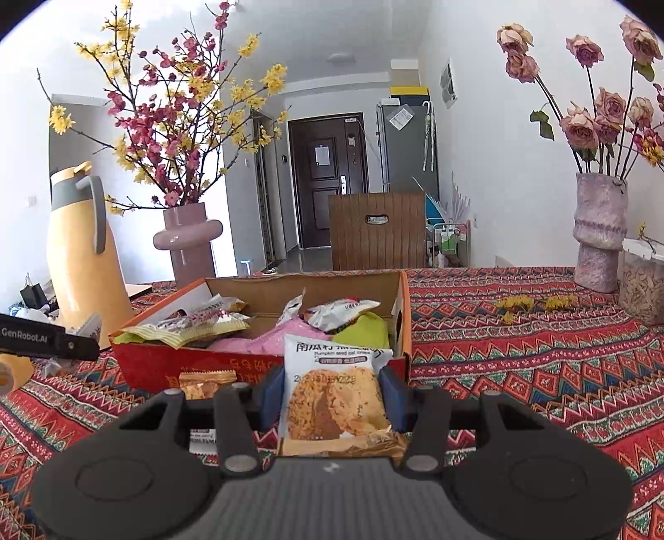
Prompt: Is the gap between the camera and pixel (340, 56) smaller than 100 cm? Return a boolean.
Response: false

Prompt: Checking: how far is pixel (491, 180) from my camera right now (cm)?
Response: Roughly 139.8 cm.

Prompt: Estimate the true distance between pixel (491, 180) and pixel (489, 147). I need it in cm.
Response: My estimate is 18.4 cm.

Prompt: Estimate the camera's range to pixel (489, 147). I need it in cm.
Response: 133.7 cm.

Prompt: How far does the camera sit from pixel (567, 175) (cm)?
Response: The camera is 70.3 cm from pixel (567, 175).

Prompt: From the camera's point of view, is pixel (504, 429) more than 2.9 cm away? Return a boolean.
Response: true

